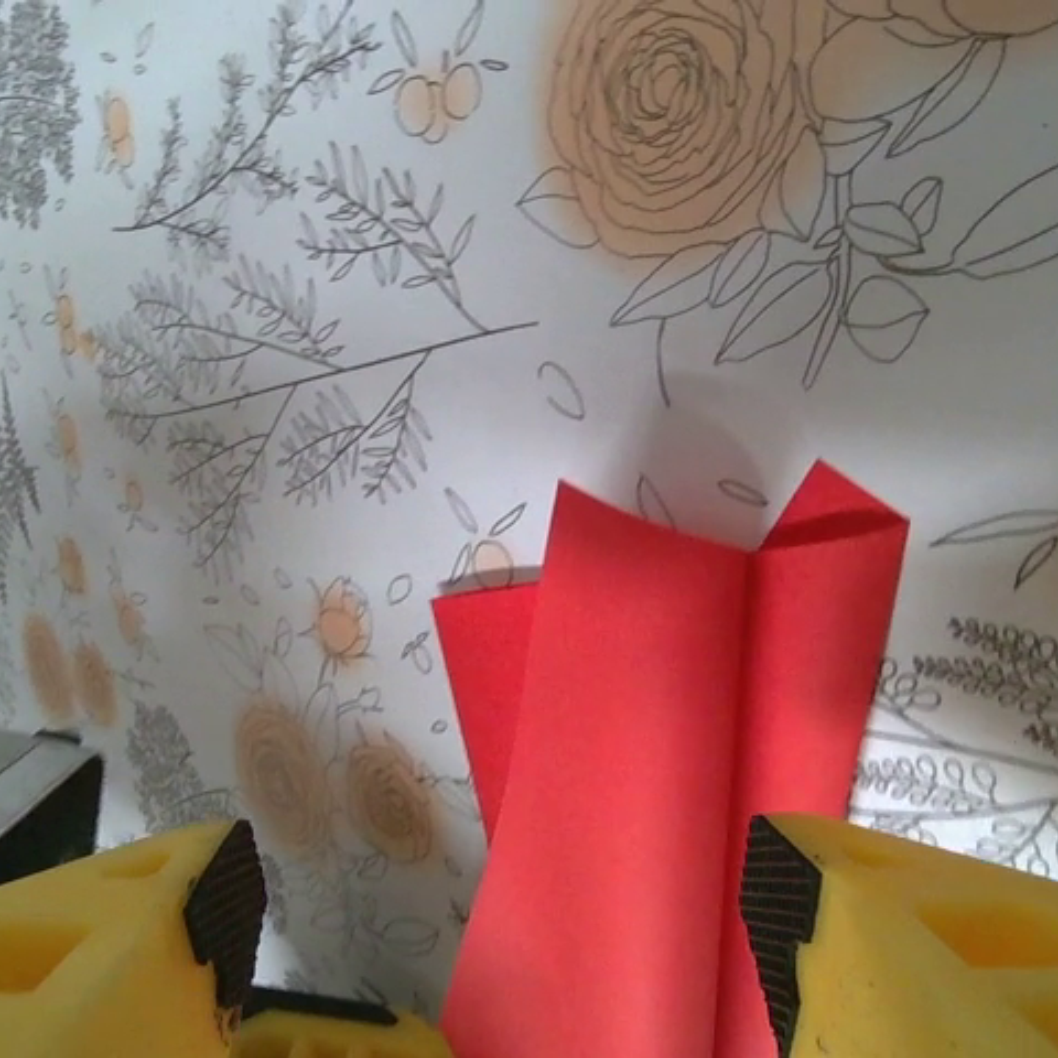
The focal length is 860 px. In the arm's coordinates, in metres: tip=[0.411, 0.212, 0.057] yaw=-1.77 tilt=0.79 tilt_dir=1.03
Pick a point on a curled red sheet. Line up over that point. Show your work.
Curled red sheet: at (666, 693)
Where the gripper would land: (668, 753)
Offset right in the image ≈ -0.001 m
Offset up in the image ≈ 0.009 m
Image right, in the arm's axes = (cos(yaw), sin(yaw)) = (cos(-1.77), sin(-1.77)) = (-0.198, -0.980)
Image up, in the arm's axes = (-sin(yaw), cos(yaw)) = (0.980, -0.198)
Move = offset right · image right + offset up · image up = -0.001 · (-0.198, -0.980) + 0.009 · (0.980, -0.198) = (0.009, -0.001) m
Goal = tip + move = (0.411, 0.212) + (0.009, -0.001) = (0.420, 0.211) m
Distance to move = √(0.009² + (-0.001)²) = 0.009 m
Already lined up (within 0.02 m)? 0.009 < 0.02, so yes
